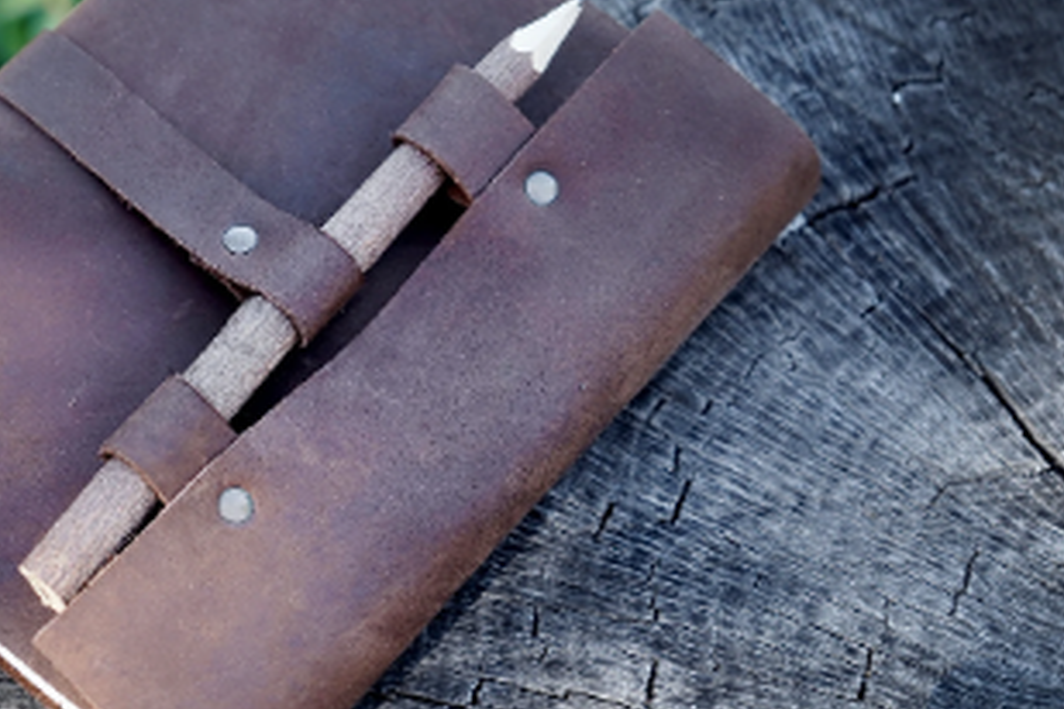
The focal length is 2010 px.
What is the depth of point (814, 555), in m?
0.44
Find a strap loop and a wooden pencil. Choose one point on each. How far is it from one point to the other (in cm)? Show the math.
Strap loop: at (177, 184), depth ≈ 42.7 cm
Wooden pencil: at (273, 328), depth ≈ 41.6 cm
Gap in the image plane ≈ 3.7 cm
Depth gap = 42.7 − 41.6 = 1.1 cm
Distance = √(gap in the image plane² + depth gap²) = √(3.7² + 1.1²) = 3.9 cm
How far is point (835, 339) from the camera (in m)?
0.46
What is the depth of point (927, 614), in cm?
43.1
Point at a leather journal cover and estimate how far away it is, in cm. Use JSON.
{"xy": [132, 287], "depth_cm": 42.5}
